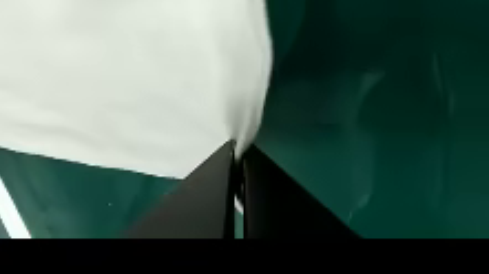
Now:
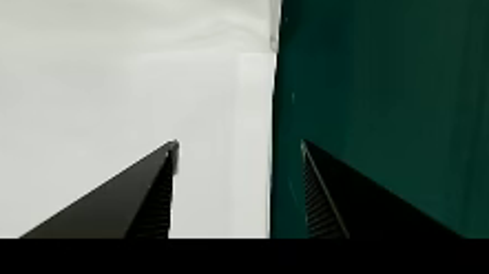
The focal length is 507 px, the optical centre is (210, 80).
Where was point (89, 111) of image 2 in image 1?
out of view
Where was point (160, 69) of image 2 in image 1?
out of view
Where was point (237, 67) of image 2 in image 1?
out of view
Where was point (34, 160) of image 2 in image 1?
out of view
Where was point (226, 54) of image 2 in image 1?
out of view
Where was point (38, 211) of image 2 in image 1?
out of view
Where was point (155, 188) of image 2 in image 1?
on the gripper
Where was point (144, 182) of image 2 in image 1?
on the gripper
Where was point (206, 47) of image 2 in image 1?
out of view
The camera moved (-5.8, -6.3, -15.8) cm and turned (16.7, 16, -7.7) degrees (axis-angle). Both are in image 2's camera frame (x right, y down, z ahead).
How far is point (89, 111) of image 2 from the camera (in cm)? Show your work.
Same point in image 1: out of view, so can't triangulate
Estimated depth ~ 30.0 cm
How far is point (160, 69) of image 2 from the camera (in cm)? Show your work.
Same point in image 1: out of view, so can't triangulate
Estimated depth ~ 29.3 cm
